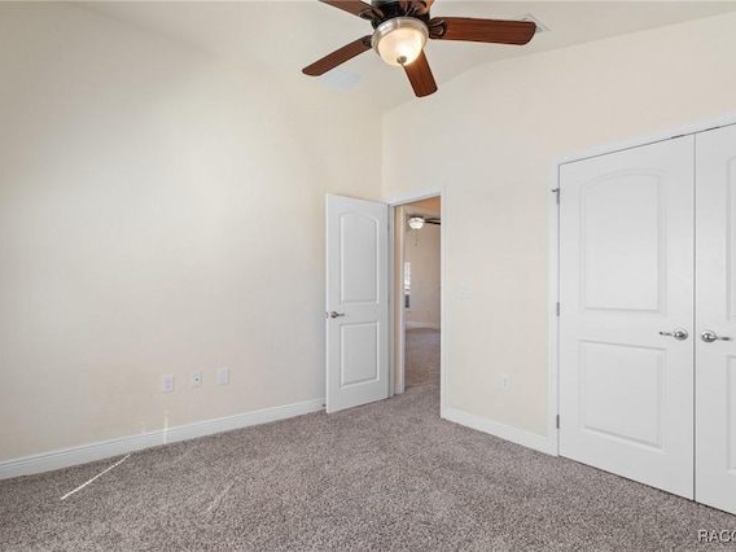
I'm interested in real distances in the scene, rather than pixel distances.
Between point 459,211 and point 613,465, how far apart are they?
2.12m

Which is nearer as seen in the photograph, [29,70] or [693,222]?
[693,222]

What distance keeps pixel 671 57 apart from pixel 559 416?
7.59 feet

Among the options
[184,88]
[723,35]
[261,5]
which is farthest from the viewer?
[184,88]

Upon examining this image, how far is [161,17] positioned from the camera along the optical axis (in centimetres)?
272

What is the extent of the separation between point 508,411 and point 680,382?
3.83 ft

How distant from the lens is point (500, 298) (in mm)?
3089

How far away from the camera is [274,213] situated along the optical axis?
3.54 m

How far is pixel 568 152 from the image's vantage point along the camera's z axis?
269 centimetres

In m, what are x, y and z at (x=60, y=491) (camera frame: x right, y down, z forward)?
(-1.74, 1.22, 2.32)

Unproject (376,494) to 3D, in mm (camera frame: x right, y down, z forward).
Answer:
(49, 1222, 2230)

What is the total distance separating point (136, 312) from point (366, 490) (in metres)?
1.99

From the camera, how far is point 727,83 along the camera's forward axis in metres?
2.05

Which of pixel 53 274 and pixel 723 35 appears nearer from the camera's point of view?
pixel 723 35

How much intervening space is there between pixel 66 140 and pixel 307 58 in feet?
5.75

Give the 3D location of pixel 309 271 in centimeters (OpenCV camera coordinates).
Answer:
(-55, -4, 377)

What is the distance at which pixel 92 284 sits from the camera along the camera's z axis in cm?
272

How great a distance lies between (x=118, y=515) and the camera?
6.82 ft

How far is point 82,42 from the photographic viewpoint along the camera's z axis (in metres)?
2.68

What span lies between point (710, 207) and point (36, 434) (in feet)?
13.6

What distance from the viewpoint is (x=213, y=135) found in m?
3.22

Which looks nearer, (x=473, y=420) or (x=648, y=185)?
(x=648, y=185)

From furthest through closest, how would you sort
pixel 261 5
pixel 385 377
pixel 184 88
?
pixel 385 377 > pixel 184 88 > pixel 261 5
